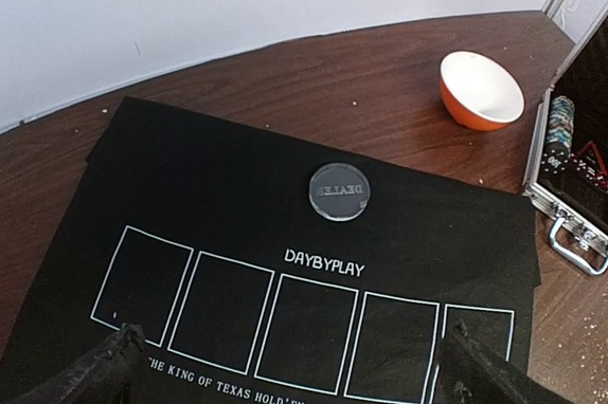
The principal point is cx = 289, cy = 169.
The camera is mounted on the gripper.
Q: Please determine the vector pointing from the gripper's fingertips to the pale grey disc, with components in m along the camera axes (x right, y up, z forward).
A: (0.048, 0.031, 0.252)
